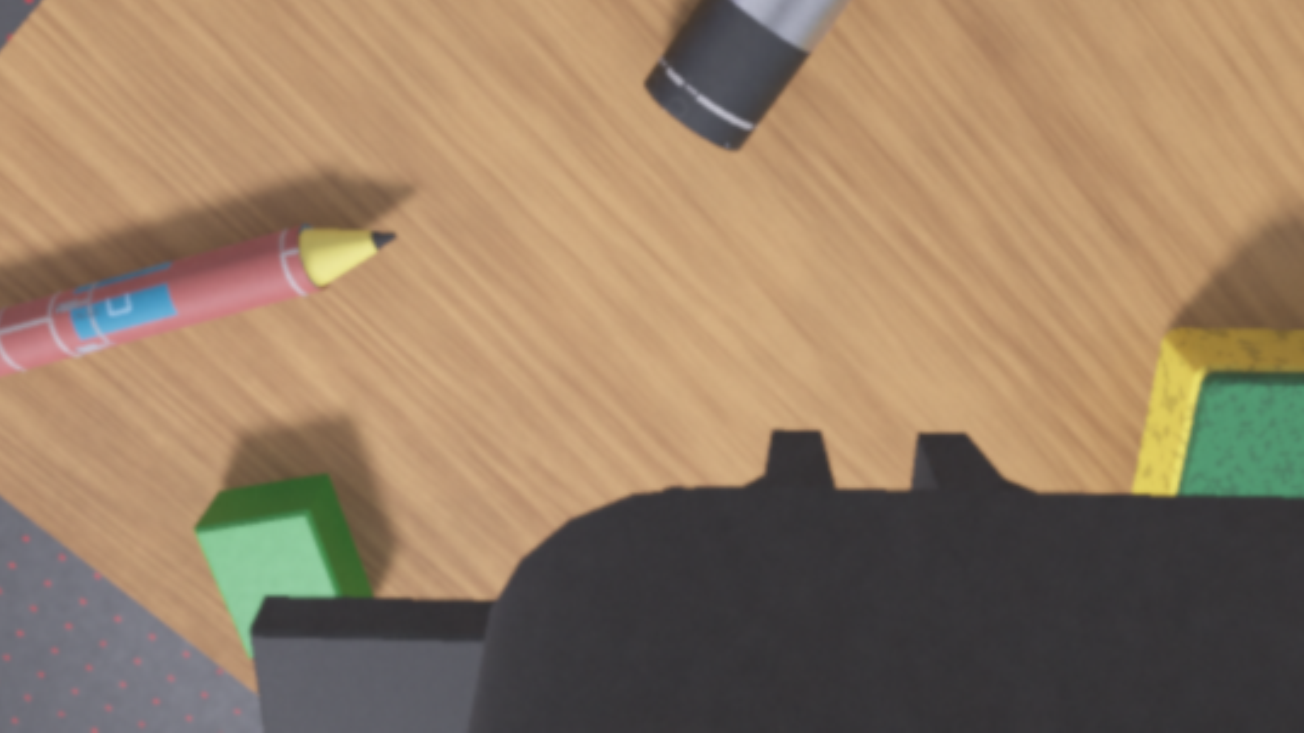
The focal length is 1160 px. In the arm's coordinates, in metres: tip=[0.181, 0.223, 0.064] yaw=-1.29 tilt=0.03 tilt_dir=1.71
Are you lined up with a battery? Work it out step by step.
Battery: pixel (761, 18)
Where the gripper would land: (791, 177)
Error right in the image ≈ -0.011 m
Error up in the image ≈ 0.041 m
Image right, in the arm's axes = (cos(yaw), sin(yaw)) = (cos(-1.29), sin(-1.29)) = (0.277, -0.961)
Image up, in the arm's axes = (-sin(yaw), cos(yaw)) = (0.961, 0.277)
Move = error right · image right + error up · image up = -0.011 · (0.277, -0.961) + 0.041 · (0.961, 0.277) = (0.036, 0.022) m
Goal = tip + move = (0.181, 0.223) + (0.036, 0.022) = (0.217, 0.245) m
Distance to move = √(0.036² + 0.022²) = 0.042 m
Lined up (within 0.02 m)? 0.042 ≥ 0.02, so no
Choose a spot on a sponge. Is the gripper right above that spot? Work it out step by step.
Sponge: pixel (1276, 416)
Where the gripper would land: (791, 177)
Error right in the image ≈ 0.107 m
Error up in the image ≈ -0.043 m
Image right, in the arm's axes = (cos(yaw), sin(yaw)) = (cos(-1.29), sin(-1.29)) = (0.277, -0.961)
Image up, in the arm's axes = (-sin(yaw), cos(yaw)) = (0.961, 0.277)
Move = error right · image right + error up · image up = 0.107 · (0.277, -0.961) + (-0.043) · (0.961, 0.277) = (-0.012, -0.115) m
Goal = tip + move = (0.181, 0.223) + (-0.012, -0.115) = (0.169, 0.108) m
Distance to move = √((-0.012)² + (-0.115)²) = 0.116 m
Lined up (within 0.02 m)? 0.116 ≥ 0.02, so no
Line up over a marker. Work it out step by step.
Marker: pixel (139, 304)
Where the gripper would land: (791, 177)
Error right in the image ≈ -0.154 m
Error up in the image ≈ -0.031 m
Image right, in the arm's axes = (cos(yaw), sin(yaw)) = (cos(-1.29), sin(-1.29)) = (0.277, -0.961)
Image up, in the arm's axes = (-sin(yaw), cos(yaw)) = (0.961, 0.277)
Move = error right · image right + error up · image up = -0.154 · (0.277, -0.961) + (-0.031) · (0.961, 0.277) = (-0.072, 0.139) m
Goal = tip + move = (0.181, 0.223) + (-0.072, 0.139) = (0.109, 0.362) m
Distance to move = √((-0.072)² + 0.139²) = 0.157 m
Lined up already (within 0.02 m)? 0.157 ≥ 0.02, so no
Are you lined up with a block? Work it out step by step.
Block: pixel (280, 544)
Where the gripper would land: (791, 177)
Error right in the image ≈ -0.125 m
Error up in the image ≈ -0.095 m
Image right, in the arm's axes = (cos(yaw), sin(yaw)) = (cos(-1.29), sin(-1.29)) = (0.277, -0.961)
Image up, in the arm's axes = (-sin(yaw), cos(yaw)) = (0.961, 0.277)
Move = error right · image right + error up · image up = -0.125 · (0.277, -0.961) + (-0.095) · (0.961, 0.277) = (-0.126, 0.094) m
Goal = tip + move = (0.181, 0.223) + (-0.126, 0.094) = (0.055, 0.317) m
Distance to move = √((-0.126)² + 0.094²) = 0.157 m
Lined up (within 0.02 m)? 0.157 ≥ 0.02, so no
